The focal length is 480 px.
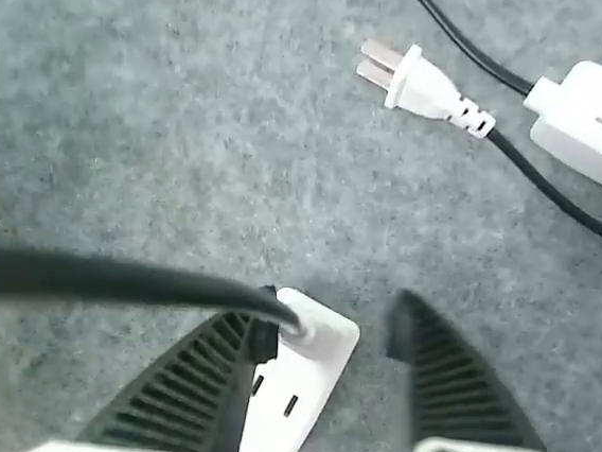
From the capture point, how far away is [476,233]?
0.166 meters

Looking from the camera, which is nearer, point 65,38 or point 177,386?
point 177,386

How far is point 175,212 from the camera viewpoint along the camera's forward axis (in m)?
0.180

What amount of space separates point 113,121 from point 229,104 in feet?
0.152

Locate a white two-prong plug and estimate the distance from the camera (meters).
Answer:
[421,84], 0.162 meters

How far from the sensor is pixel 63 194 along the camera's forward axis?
0.187m

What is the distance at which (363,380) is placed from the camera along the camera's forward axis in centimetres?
16.2

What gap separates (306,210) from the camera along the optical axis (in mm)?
174

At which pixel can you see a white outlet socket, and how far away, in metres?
(596, 116), 0.149 metres

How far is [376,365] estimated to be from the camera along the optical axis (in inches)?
6.39

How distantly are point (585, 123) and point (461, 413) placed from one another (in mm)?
109

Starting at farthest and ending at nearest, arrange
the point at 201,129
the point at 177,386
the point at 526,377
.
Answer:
the point at 201,129
the point at 526,377
the point at 177,386

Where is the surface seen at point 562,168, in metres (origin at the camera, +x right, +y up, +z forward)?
(0.090, 0.020, 0.166)

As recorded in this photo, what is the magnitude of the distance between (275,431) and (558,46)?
16.6 centimetres

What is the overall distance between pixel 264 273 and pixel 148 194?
0.177ft

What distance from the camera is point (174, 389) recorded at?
0.302 feet

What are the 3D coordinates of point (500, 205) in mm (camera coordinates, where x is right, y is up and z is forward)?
(69, 7, 166)

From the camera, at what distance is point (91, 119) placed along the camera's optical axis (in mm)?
191

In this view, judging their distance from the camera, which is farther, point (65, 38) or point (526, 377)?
point (65, 38)
